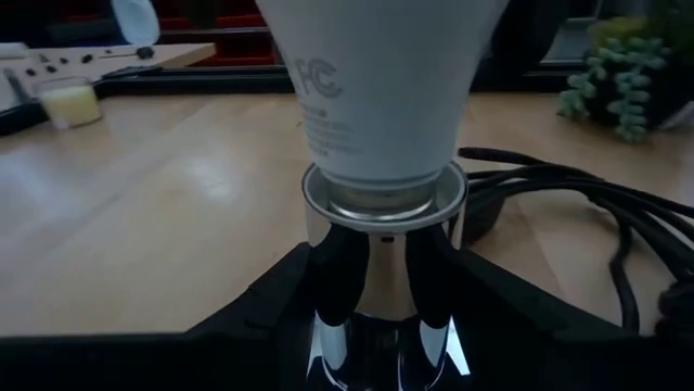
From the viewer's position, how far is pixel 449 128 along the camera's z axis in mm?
70

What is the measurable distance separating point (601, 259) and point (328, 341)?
14.0cm

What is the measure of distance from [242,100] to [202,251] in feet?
0.99

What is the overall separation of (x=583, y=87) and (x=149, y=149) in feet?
1.26

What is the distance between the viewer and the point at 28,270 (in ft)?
0.58

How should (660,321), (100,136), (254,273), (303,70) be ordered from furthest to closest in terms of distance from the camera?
1. (100,136)
2. (254,273)
3. (660,321)
4. (303,70)

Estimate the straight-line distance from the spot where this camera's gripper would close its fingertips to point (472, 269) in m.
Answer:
0.03

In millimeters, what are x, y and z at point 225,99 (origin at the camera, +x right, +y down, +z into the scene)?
(-159, -127, 447)

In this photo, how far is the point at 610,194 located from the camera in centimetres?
18.3

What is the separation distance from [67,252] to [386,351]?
188 millimetres

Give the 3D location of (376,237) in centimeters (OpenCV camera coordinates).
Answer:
(0.6, 0.8, 7.7)

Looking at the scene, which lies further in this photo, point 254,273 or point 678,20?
point 678,20

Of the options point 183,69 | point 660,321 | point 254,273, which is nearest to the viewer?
point 660,321

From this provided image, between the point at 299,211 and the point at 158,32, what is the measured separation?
2757 millimetres

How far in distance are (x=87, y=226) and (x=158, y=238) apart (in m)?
0.05

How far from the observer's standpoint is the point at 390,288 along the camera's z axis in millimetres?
84

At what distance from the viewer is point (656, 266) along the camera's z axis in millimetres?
157

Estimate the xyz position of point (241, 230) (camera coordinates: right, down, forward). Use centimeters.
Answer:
(-6.1, 1.8, 19.7)

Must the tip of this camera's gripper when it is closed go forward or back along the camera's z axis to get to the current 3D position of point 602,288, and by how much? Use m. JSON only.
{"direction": "forward", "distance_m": 0.039}

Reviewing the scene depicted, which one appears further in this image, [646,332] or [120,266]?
[120,266]

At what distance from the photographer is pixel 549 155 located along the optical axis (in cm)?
26.4

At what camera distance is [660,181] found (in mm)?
225

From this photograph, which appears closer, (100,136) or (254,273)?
(254,273)

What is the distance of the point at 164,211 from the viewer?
0.22 metres

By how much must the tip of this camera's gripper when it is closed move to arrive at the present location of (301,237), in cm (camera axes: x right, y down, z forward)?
(-3.6, 0.1, 8.0)

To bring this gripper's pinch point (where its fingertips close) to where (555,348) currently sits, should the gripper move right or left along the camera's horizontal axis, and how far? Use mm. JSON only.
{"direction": "right", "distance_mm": 23}

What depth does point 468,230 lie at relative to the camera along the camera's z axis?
172 millimetres
